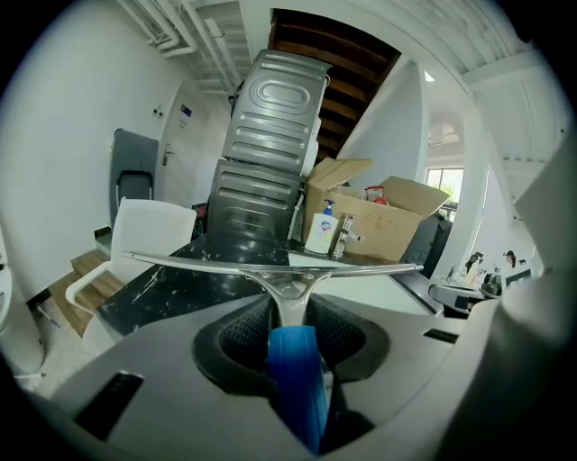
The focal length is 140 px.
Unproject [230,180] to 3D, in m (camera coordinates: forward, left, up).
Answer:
(0.743, 0.345, 0.292)

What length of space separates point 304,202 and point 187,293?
81.6 centimetres

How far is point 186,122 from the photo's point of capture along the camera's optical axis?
1608 millimetres

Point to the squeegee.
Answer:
(270, 270)

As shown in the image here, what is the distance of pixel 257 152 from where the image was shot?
0.70 m

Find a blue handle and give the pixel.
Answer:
(297, 383)

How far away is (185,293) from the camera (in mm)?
181

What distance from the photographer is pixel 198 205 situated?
2644 mm

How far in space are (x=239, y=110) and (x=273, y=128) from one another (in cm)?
23.7

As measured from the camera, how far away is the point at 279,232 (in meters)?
0.85

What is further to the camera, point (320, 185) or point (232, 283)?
point (320, 185)

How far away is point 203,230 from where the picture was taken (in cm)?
87.9

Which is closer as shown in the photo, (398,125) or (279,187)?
(279,187)

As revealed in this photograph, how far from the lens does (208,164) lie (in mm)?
2673

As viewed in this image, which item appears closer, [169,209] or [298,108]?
[169,209]

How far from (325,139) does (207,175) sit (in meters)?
2.63

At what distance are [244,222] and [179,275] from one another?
626mm

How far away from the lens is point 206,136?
2273mm

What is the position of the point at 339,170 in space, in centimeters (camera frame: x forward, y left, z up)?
(67.0, -27.1, 31.7)
